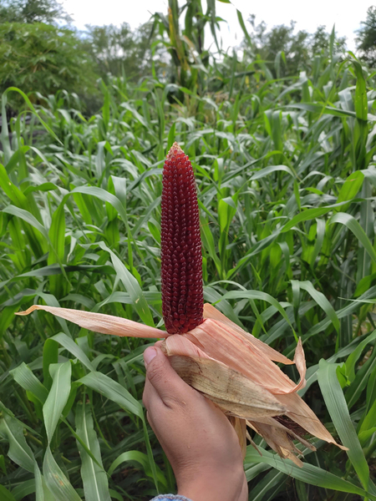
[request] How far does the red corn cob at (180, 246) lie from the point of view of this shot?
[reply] approx. 46.3cm
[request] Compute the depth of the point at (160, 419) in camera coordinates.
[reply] approx. 48.0cm
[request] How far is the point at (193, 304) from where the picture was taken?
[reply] approx. 47.9cm
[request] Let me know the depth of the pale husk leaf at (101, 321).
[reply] approx. 49.7cm
